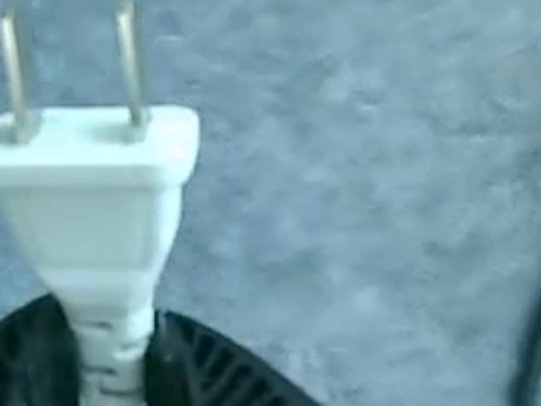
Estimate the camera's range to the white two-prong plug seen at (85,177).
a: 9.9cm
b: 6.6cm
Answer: a
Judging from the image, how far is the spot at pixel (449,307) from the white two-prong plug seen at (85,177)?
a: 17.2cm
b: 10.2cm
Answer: b
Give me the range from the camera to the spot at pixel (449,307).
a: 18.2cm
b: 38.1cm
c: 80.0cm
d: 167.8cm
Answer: a
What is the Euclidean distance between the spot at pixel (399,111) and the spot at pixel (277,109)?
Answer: 2.6cm
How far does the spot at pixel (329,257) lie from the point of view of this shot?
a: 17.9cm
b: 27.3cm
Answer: a
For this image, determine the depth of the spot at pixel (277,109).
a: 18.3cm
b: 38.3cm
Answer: a
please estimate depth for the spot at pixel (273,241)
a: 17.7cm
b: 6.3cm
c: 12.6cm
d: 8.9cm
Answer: a
